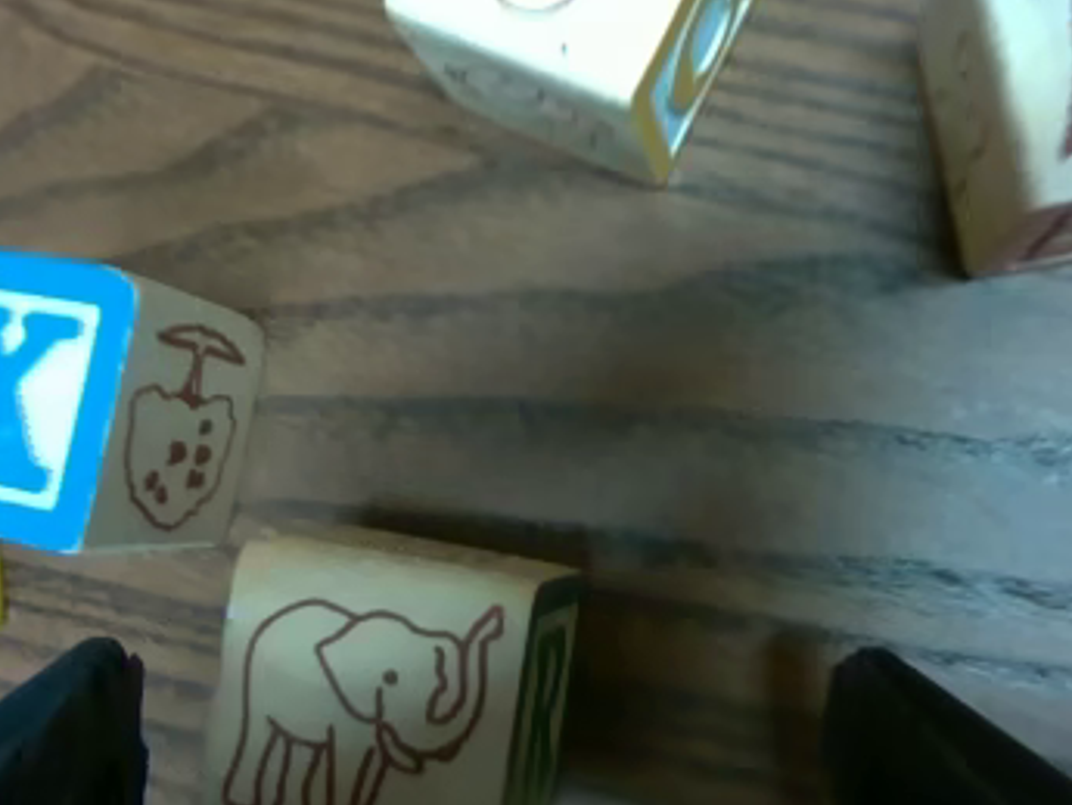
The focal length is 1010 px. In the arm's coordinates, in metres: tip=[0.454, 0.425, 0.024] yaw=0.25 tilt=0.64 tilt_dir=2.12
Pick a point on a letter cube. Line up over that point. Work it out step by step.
Letter cube: pixel (66, 411)
Spot straight below the gripper: (507, 697)
Gap right in the image ≈ -0.048 m
Gap up in the image ≈ 0.028 m
Image right, in the arm's axes = (cos(yaw), sin(yaw)) = (cos(0.25), sin(0.25)) = (0.969, 0.247)
Image up, in the arm's axes = (-sin(yaw), cos(yaw)) = (-0.247, 0.969)
Move = gap right × image right + gap up × image up = -0.048 × (0.969, 0.247) + 0.028 × (-0.247, 0.969) = (-0.053, 0.015) m
New position = tip + move = (0.454, 0.425) + (-0.053, 0.015) = (0.401, 0.440) m
Length of the move = √((-0.053)² + 0.015²) = 0.055 m
Already lined up (within 0.02 m)? 0.055 ≥ 0.02, so no
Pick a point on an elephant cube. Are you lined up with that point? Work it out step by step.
Elephant cube: pixel (399, 638)
Spot straight below the gripper: (507, 697)
Gap right in the image ≈ -0.010 m
Gap up in the image ≈ 0.006 m
Image right, in the arm's axes = (cos(yaw), sin(yaw)) = (cos(0.25), sin(0.25)) = (0.969, 0.247)
Image up, in the arm's axes = (-sin(yaw), cos(yaw)) = (-0.247, 0.969)
Move = gap right × image right + gap up × image up = -0.010 × (0.969, 0.247) + 0.006 × (-0.247, 0.969) = (-0.011, 0.003) m
New position = tip + move = (0.454, 0.425) + (-0.011, 0.003) = (0.443, 0.428) m
Length of the move = √((-0.011)² + 0.003²) = 0.011 m
Lined up (within 0.02 m)? 0.011 < 0.02, so yes
